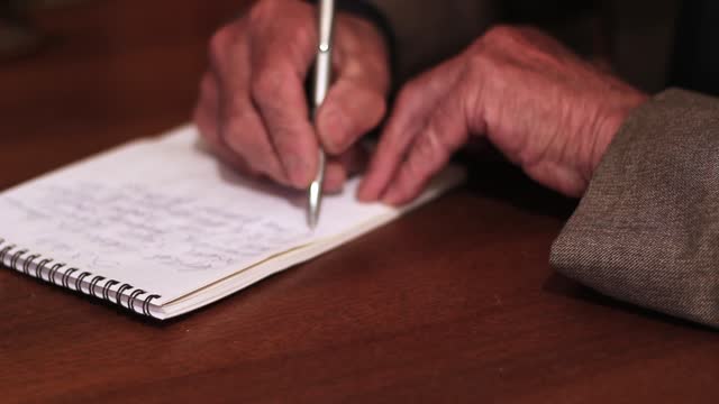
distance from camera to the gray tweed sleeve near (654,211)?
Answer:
30.5 inches, roughly.
